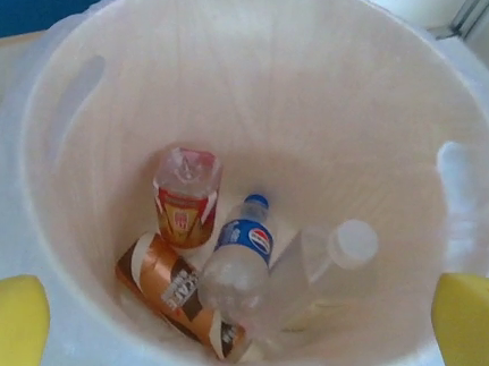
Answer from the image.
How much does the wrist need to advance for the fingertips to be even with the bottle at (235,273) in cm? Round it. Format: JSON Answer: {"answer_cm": 24}
